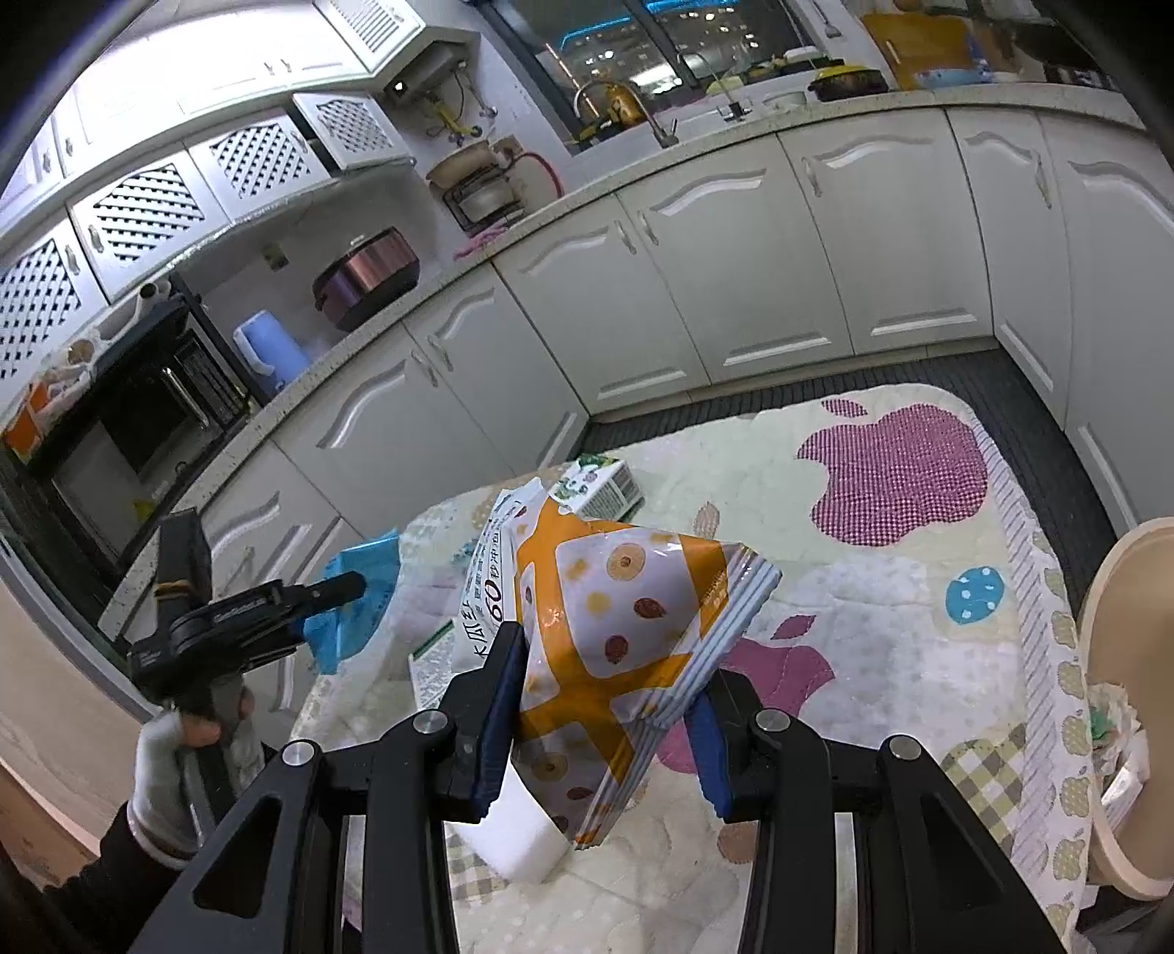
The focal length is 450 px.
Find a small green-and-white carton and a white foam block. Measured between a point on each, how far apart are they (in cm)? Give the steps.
Small green-and-white carton: at (602, 489), depth ≈ 30.6 cm
White foam block: at (514, 830), depth ≈ 16.3 cm
Gap in the image plane ≈ 16.2 cm
Depth gap = 30.6 - 16.3 = 14.3 cm
Distance = √(gap in the image plane² + depth gap²) = √(16.2² + 14.3²) = 21.6 cm
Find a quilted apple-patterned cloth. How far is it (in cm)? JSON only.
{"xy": [896, 470], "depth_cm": 22.8}
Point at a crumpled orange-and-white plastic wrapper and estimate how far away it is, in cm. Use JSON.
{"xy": [624, 624], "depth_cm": 9.0}
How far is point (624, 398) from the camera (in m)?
1.482
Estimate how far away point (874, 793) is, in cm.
5.6
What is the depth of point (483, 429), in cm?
115.7
